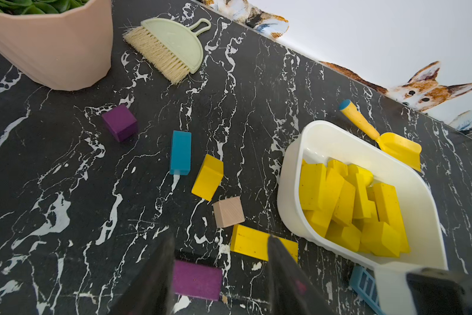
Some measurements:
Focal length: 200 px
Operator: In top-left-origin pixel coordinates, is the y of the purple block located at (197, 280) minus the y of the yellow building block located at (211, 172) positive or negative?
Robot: Positive
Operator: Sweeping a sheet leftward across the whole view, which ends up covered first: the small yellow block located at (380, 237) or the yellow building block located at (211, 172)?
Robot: The small yellow block
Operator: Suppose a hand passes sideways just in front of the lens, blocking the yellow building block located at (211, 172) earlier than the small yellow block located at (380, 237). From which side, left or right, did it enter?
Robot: Left
